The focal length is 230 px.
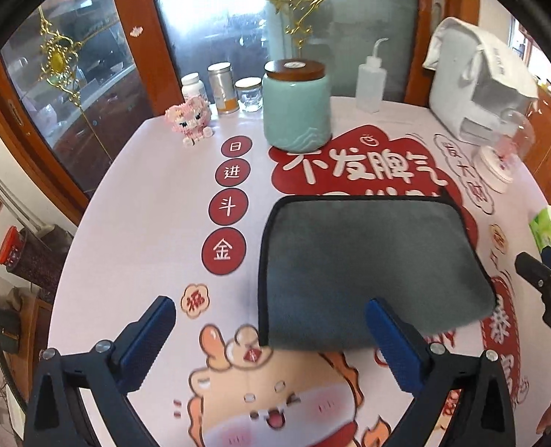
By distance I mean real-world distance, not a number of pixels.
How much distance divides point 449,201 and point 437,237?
0.082m

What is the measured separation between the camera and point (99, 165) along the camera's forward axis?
28.18 inches

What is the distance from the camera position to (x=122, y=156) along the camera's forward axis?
1.374 feet

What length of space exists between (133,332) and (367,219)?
26.6cm

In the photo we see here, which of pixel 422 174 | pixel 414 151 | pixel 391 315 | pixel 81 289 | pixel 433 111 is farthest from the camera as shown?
pixel 433 111

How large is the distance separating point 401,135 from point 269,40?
14.20 inches

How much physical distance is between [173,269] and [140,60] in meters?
0.512

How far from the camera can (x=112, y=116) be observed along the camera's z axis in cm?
110.4

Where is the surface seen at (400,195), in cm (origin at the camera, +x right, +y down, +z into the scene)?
(17.6, -4.2, 28.6)

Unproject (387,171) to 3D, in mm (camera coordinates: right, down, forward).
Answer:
(180, -86, 329)

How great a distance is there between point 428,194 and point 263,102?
0.294m

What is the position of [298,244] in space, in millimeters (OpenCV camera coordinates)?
(26, 23, 253)

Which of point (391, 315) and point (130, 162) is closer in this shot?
point (391, 315)

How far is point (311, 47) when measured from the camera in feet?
1.381

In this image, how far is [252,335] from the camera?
0.689 ft

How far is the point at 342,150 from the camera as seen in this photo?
360 mm

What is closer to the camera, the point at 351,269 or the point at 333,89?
the point at 351,269

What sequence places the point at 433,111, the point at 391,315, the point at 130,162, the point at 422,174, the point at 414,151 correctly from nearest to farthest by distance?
1. the point at 391,315
2. the point at 422,174
3. the point at 414,151
4. the point at 130,162
5. the point at 433,111

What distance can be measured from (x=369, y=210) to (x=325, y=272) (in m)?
0.108

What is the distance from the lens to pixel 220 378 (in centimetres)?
18.5

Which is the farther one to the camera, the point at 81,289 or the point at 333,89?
the point at 333,89

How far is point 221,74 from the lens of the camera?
0.387 metres

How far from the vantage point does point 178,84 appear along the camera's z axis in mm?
457
